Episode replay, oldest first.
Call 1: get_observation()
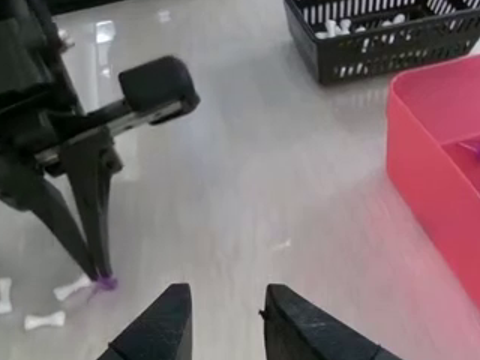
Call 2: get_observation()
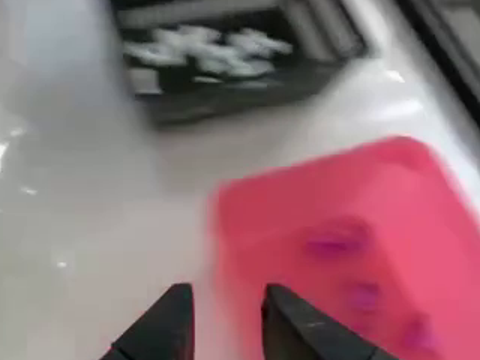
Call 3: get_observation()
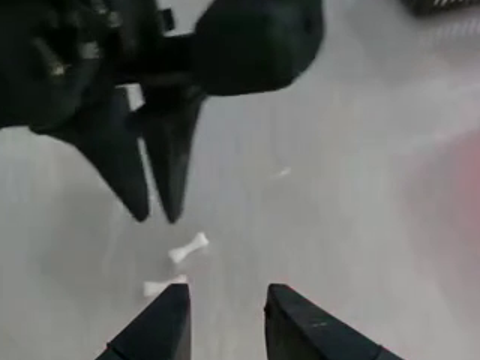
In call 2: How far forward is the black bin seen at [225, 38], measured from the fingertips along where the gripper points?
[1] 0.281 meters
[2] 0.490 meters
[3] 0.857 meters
[1] 0.281 meters
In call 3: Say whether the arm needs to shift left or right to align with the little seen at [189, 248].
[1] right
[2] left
[2] left
